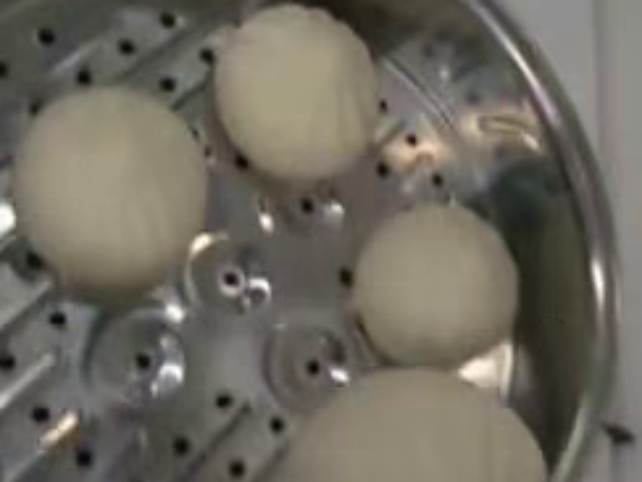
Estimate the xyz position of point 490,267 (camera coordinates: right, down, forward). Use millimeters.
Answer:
(71, 11, 358)

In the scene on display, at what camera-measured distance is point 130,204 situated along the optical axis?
322 mm

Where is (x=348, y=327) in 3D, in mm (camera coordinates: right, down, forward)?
(12, 38, 377)

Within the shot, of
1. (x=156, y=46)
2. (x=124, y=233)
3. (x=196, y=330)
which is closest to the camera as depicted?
(x=124, y=233)

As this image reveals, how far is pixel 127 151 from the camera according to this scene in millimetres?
323

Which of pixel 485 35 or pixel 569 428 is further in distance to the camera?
pixel 485 35

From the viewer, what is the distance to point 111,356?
1.127 feet

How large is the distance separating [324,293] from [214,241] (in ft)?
0.17

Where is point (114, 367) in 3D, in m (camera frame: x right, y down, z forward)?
(-0.080, 0.050, 0.342)

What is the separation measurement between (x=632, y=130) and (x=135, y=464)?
19.34 inches

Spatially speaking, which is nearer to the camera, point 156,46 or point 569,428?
point 569,428

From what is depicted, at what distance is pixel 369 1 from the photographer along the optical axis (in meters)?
0.41

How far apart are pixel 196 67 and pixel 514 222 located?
159 mm

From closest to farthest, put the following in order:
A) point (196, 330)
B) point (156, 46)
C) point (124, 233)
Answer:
point (124, 233)
point (196, 330)
point (156, 46)

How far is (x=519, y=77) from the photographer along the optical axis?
383 mm

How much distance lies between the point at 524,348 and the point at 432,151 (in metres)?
0.10

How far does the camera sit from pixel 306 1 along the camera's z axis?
418 millimetres

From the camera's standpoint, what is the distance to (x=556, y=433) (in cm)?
33.7

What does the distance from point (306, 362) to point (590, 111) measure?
41.2 cm

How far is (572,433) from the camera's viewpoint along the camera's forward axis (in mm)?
329

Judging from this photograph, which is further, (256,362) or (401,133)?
(401,133)

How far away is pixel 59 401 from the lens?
0.33 meters

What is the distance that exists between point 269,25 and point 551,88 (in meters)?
0.12
